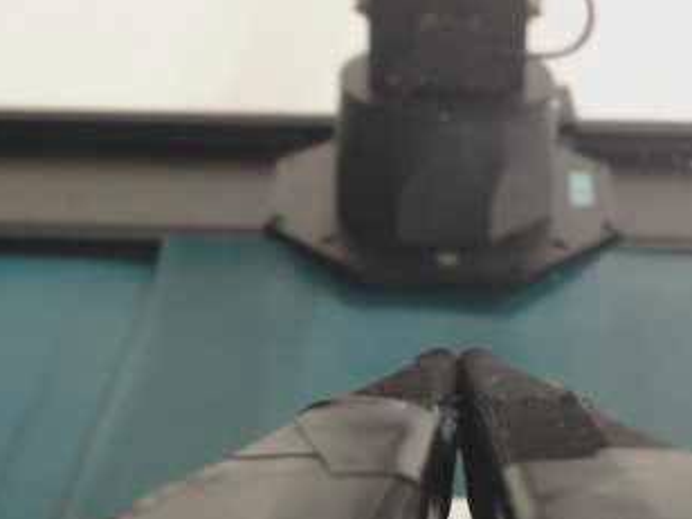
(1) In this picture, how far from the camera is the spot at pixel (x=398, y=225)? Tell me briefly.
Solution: Estimated at 751 millimetres.
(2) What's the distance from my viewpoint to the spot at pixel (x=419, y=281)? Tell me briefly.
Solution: 740 millimetres or so.
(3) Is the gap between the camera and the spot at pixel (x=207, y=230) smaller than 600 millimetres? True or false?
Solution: False
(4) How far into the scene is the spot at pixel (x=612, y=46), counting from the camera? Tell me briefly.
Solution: 1348 millimetres.
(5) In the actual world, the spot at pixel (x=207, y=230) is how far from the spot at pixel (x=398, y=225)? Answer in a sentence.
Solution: It's about 123 millimetres.
